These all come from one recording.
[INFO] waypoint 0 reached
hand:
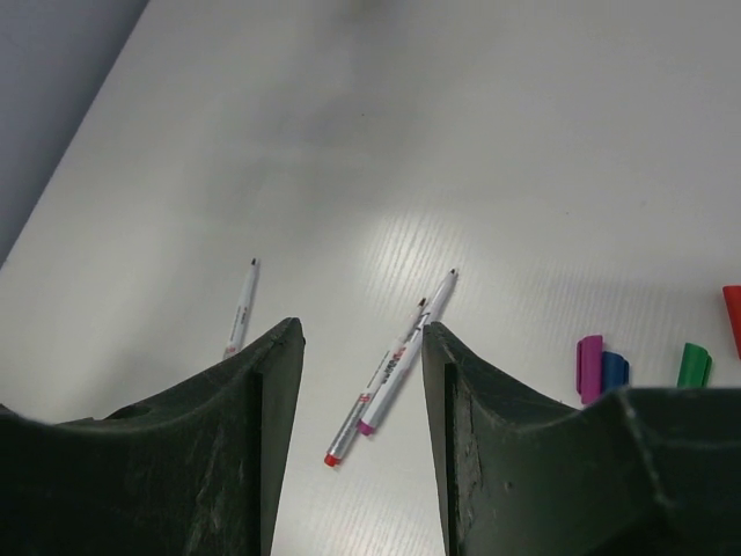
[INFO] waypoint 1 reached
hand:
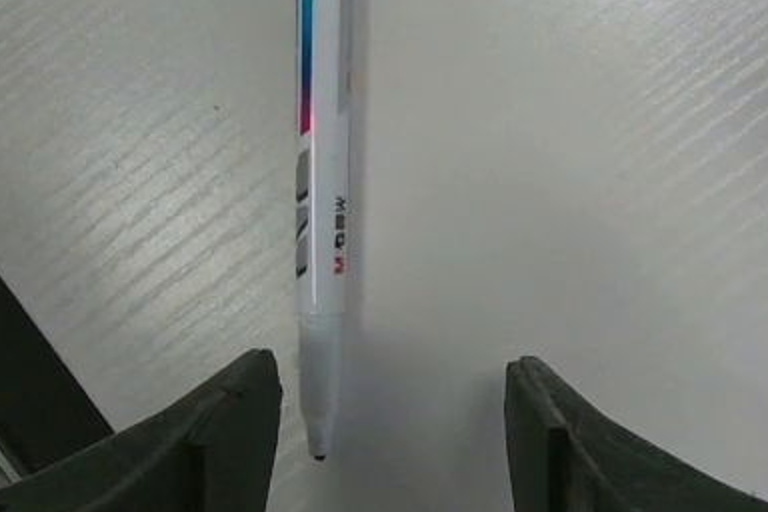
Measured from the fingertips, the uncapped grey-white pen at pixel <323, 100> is 53 millimeters away.
